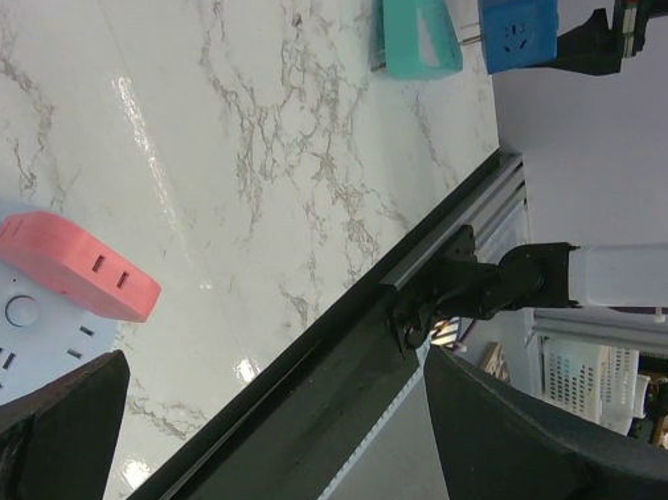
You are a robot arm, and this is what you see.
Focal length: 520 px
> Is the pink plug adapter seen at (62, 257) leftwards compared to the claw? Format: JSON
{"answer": true}
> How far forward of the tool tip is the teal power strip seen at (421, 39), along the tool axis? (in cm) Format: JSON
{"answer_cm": 36.6}
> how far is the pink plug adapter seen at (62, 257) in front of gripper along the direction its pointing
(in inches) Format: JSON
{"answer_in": 2.2}
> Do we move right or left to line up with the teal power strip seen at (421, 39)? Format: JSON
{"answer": "right"}
